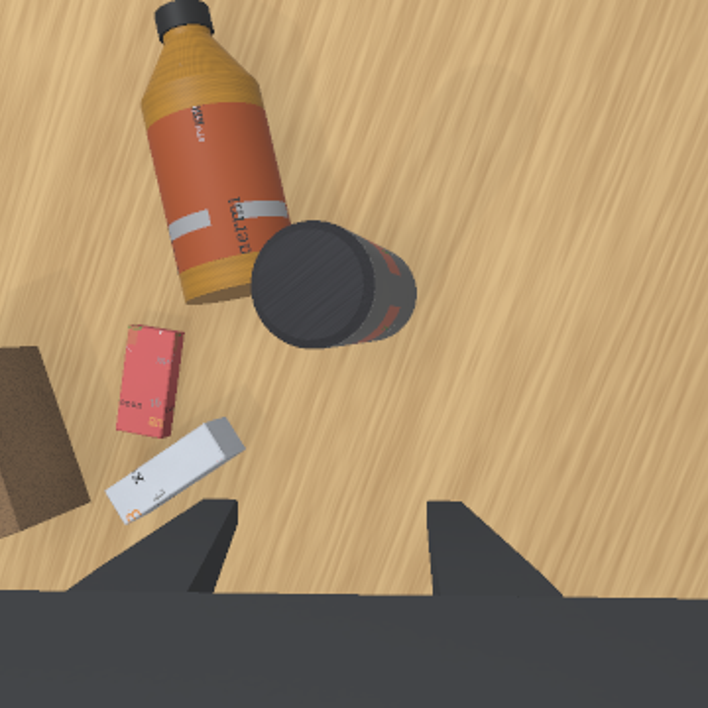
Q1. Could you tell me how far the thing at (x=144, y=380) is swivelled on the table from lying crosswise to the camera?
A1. 81 deg

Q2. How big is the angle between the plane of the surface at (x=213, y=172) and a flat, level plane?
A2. 15 deg

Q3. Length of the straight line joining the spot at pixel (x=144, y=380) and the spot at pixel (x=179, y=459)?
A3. 55 millimetres

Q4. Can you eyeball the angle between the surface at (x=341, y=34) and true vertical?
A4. 90 deg

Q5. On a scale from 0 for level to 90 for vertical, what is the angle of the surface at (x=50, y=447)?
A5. 90 deg

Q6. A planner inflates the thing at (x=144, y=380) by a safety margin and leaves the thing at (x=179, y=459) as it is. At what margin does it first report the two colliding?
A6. 9 millimetres

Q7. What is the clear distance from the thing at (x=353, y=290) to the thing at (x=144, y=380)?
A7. 89 millimetres

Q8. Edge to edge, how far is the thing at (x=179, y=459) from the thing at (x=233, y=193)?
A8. 66 millimetres

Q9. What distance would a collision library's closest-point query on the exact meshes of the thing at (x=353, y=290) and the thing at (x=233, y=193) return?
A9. 7 millimetres

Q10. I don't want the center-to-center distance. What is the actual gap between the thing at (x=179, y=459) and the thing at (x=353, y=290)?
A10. 87 millimetres

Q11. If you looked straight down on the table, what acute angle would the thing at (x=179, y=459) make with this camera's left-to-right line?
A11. 34 deg

